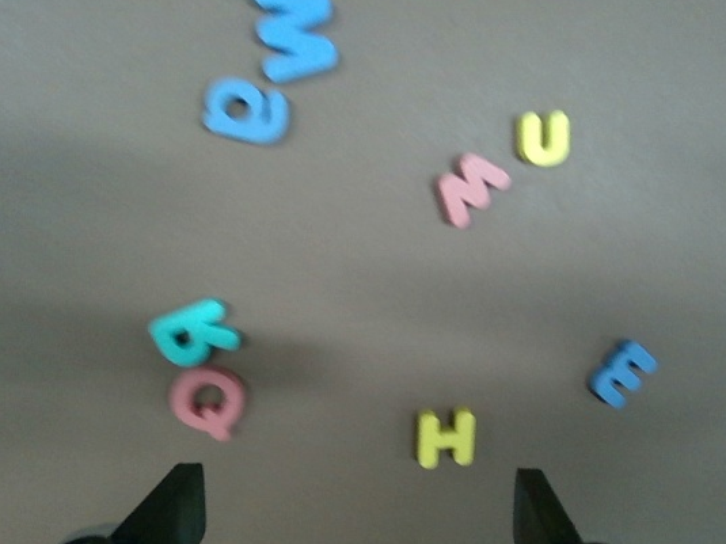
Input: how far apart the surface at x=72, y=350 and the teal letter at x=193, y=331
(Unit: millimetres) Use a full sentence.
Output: distance from the surface at x=72, y=350 to the teal letter at x=193, y=331 is roughly 57 millimetres
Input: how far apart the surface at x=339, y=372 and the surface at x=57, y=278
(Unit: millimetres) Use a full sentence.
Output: distance from the surface at x=339, y=372 to the surface at x=57, y=278 is roughly 137 millimetres
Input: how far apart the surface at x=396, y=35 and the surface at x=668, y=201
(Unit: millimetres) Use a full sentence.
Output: distance from the surface at x=396, y=35 to the surface at x=668, y=201 is roughly 170 millimetres
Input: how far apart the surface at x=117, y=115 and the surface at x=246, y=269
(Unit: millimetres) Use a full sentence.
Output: distance from the surface at x=117, y=115 to the surface at x=246, y=269 is roughly 85 millimetres
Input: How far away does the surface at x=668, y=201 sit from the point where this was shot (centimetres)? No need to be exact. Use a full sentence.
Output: Measured from the camera, the surface at x=668, y=201 is 28 centimetres away.
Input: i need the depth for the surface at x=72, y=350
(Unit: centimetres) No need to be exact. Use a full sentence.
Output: Along the camera's viewing axis, the surface at x=72, y=350 is 25 centimetres out.
